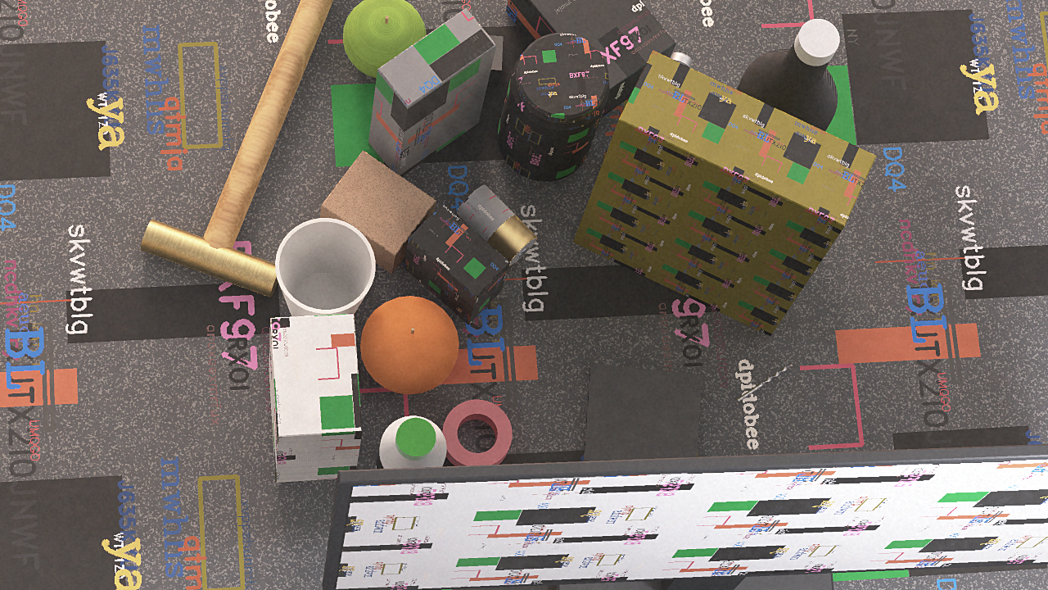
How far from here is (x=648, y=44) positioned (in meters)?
2.172

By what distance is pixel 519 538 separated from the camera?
180.0 centimetres

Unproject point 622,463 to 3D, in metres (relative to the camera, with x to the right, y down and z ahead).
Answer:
(0.060, 0.102, 1.628)

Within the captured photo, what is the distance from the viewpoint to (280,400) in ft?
6.463

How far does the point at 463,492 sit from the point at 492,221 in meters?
0.534

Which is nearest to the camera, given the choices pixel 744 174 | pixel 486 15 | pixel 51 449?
pixel 744 174

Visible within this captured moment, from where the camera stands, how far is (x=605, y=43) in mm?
2169

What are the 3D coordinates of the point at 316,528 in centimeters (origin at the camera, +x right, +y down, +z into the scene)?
(-16.2, 18.3, 209.8)

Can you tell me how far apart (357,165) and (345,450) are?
0.248 m

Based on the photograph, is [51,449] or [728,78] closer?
[51,449]

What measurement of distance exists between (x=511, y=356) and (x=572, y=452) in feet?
0.302

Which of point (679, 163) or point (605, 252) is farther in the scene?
point (605, 252)

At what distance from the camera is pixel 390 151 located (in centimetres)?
214.5

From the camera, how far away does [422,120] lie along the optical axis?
2087mm

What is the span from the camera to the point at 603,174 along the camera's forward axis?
202.5 cm

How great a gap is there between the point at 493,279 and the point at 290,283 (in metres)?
0.165

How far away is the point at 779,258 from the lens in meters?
2.019

